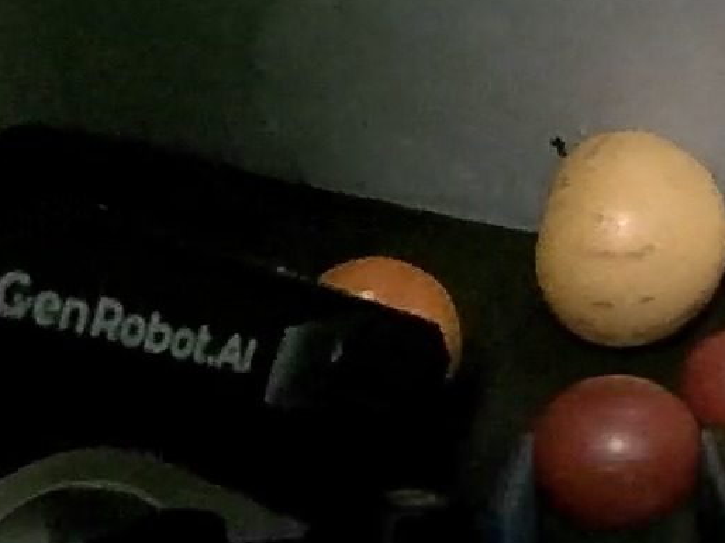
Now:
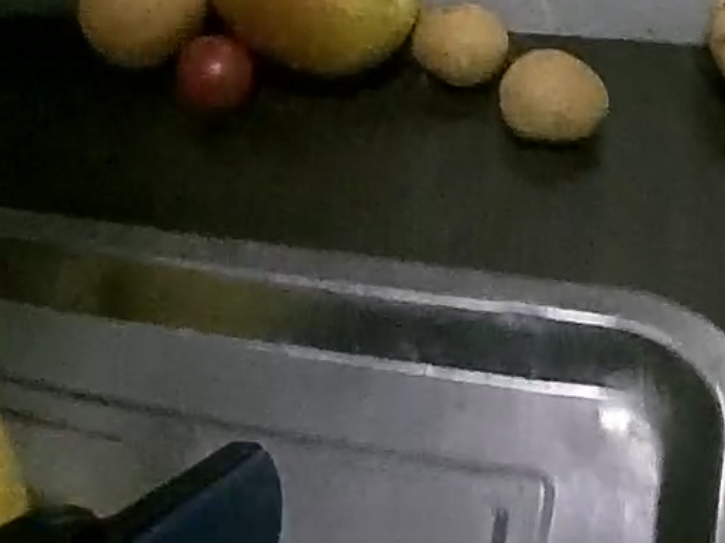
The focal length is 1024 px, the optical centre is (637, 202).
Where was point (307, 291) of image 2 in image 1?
out of view
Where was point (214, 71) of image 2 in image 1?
out of view
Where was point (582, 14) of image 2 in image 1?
out of view
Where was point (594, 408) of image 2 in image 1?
out of view
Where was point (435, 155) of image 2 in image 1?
out of view
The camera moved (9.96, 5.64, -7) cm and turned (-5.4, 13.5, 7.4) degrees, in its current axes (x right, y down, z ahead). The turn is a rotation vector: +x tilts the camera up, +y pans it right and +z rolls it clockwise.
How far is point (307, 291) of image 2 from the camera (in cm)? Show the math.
Match in image 1: out of view, so can't triangulate
Depth by eye ≈ 22.7 cm
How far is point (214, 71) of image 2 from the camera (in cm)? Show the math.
Match in image 1: out of view, so can't triangulate
Depth by eye ≈ 27.4 cm
